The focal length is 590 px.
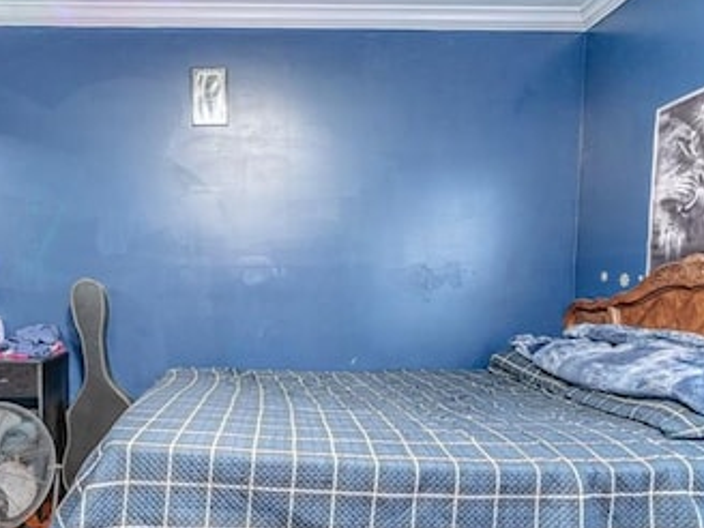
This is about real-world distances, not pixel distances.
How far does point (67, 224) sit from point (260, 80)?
1.37 metres

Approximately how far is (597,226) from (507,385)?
122cm

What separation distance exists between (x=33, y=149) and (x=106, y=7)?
87cm

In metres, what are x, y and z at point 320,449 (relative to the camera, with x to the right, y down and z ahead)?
(-0.09, 0.50, 1.54)

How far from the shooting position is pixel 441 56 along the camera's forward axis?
3.65 metres

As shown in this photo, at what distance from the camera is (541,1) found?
360 centimetres

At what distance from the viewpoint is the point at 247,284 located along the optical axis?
340 cm

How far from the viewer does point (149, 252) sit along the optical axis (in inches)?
129

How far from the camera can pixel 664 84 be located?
3108mm

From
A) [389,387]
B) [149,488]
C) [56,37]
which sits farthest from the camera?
[56,37]

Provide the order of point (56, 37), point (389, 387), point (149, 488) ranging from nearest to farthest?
1. point (149, 488)
2. point (389, 387)
3. point (56, 37)

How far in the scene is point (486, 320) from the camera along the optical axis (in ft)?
11.9

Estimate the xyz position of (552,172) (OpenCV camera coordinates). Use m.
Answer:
(1.10, -0.50, 3.73)

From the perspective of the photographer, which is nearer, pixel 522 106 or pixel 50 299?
pixel 50 299

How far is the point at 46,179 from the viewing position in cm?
318

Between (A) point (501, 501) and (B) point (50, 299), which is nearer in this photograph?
(A) point (501, 501)

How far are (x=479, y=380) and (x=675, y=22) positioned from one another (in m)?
1.81

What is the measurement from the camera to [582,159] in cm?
374

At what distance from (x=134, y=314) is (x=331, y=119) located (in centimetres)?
160

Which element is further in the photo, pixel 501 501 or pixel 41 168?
pixel 41 168

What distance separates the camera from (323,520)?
56.3 inches

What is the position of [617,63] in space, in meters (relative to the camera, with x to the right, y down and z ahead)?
(1.32, -1.01, 3.49)

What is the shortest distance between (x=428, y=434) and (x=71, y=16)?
9.75ft
